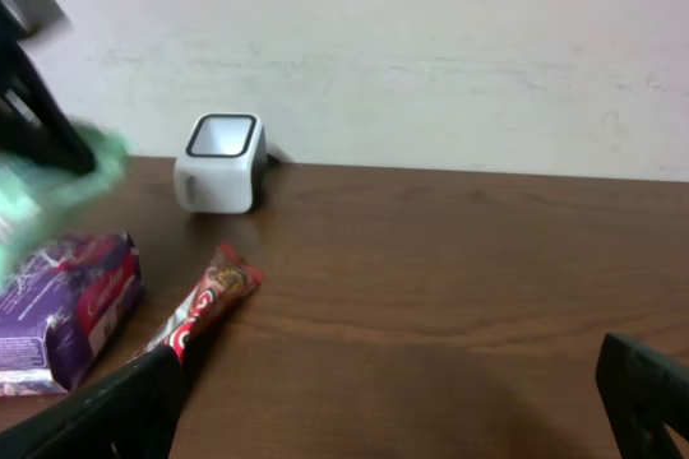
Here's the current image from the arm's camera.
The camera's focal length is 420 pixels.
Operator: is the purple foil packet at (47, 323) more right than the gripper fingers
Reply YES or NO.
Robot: NO
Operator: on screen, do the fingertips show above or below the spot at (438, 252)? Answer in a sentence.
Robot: In the picture, the fingertips are below the spot at (438, 252).
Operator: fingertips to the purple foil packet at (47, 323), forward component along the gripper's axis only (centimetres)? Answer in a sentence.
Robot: The fingertips would draw even with the purple foil packet at (47, 323) after a forward move of 13.5 centimetres.
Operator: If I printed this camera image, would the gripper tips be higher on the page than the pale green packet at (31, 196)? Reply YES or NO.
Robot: NO.
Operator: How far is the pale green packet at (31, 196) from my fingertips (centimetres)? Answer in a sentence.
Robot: From the fingertips, the distance to the pale green packet at (31, 196) comes to 25.8 centimetres.
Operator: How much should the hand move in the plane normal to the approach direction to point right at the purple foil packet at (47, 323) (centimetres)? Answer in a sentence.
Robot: Aligning the claw with the purple foil packet at (47, 323) in gripper coordinates takes 20.9 centimetres left and 9.0 centimetres down.
